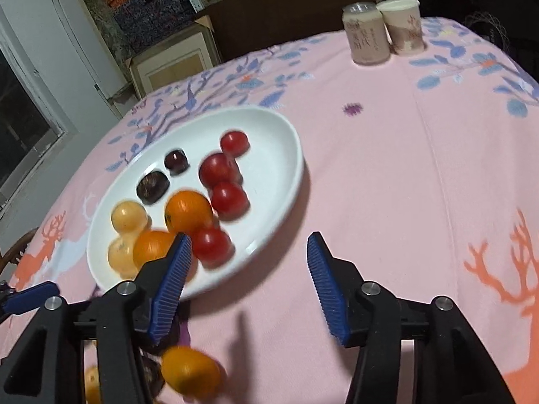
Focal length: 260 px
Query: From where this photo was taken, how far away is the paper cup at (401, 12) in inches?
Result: about 11.2 inches
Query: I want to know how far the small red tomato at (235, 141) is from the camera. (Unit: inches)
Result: about 11.3 inches
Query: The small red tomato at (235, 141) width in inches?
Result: about 1.2 inches
